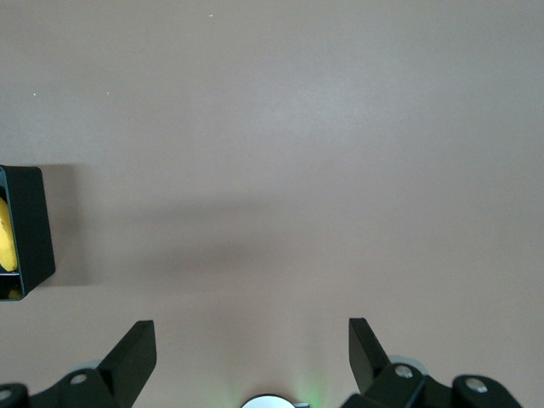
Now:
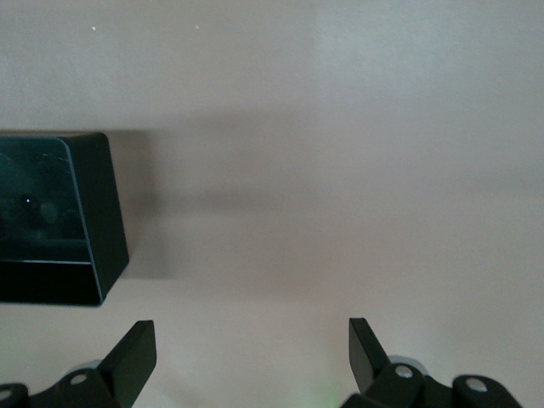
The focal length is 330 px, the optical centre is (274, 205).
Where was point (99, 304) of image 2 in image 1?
[19, 299]
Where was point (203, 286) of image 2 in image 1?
[118, 290]
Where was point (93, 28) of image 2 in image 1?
[34, 94]
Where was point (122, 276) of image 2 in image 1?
[49, 286]
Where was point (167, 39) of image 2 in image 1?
[87, 101]
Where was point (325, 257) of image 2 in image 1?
[212, 258]
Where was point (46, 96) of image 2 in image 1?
out of view
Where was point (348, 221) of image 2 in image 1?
[226, 228]
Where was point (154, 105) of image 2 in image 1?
[77, 146]
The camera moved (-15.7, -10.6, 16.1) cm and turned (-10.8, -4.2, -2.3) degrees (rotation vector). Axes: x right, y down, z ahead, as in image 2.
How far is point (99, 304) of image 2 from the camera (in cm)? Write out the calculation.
Match in image 1: (19, 299)
Lens distortion: small
Without the rotation = (19, 299) rotated by (10.8, 4.2, 2.3) degrees = (61, 223)
Shift in y = 223 - 304 = -81 px
Pixels from centre = 223 - 205 = 18 px
Depth = (focal length · move down - pixels from centre · move ahead) / shift = (330 · (-10.6) - 18 · 16.1) / (-81) = (-3498 - 289.8) / (-81) = -3787.8 / (-81) = 46.8 cm
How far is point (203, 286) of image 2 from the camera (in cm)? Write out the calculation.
Match in image 1: (118, 290)
Lens distortion: small
Without the rotation = (118, 290) rotated by (10.8, 4.2, 2.3) degrees = (149, 219)
Shift in y = 219 - 286 = -67 px
Pixels from centre = 219 - 205 = 14 px
Depth = (focal length · move down - pixels from centre · move ahead) / shift = (330 · (-10.6) - 14 · 16.1) / (-67) = (-3498 - 225.4) / (-67) = -3723.4 / (-67) = 55.6 cm
